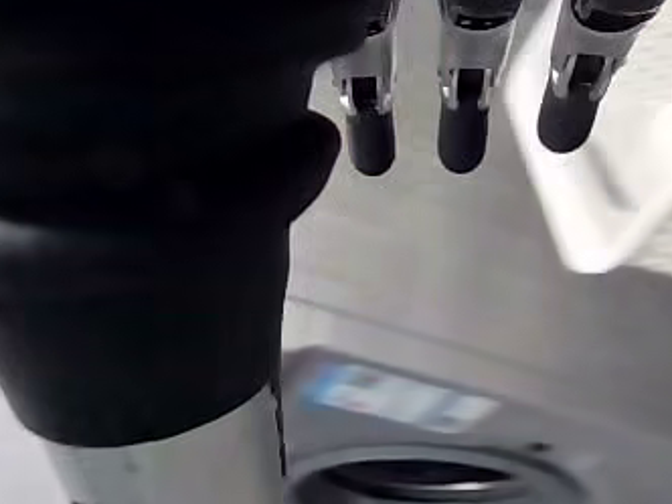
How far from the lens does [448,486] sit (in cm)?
63.1

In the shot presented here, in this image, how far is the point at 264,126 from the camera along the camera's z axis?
0.061 meters

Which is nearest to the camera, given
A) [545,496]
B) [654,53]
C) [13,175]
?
[13,175]

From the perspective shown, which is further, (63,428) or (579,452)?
(579,452)

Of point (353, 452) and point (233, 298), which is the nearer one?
point (233, 298)

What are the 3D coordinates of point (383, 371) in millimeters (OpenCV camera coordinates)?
(38, 94, 471)

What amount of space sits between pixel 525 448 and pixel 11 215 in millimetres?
556

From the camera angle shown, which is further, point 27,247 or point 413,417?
point 413,417

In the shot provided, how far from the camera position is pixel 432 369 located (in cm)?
49.0

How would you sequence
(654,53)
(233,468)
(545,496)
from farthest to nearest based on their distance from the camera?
(545,496) → (654,53) → (233,468)

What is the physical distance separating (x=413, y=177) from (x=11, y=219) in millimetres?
569

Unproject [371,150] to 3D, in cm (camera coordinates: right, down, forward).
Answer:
(1.2, -3.1, 19.4)

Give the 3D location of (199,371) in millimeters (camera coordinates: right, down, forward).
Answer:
(-15, 13, 69)

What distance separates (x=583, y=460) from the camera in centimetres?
56.0

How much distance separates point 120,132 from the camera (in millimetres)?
54

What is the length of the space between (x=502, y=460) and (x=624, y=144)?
30.7cm

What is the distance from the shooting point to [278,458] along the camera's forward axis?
3.59 inches

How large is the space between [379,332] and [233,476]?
414 mm

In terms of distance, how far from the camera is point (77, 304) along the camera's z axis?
60 mm

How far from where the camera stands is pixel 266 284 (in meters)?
0.071

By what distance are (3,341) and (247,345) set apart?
0.024 m

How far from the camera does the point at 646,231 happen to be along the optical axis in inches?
14.13

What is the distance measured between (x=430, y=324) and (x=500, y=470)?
18.3 cm
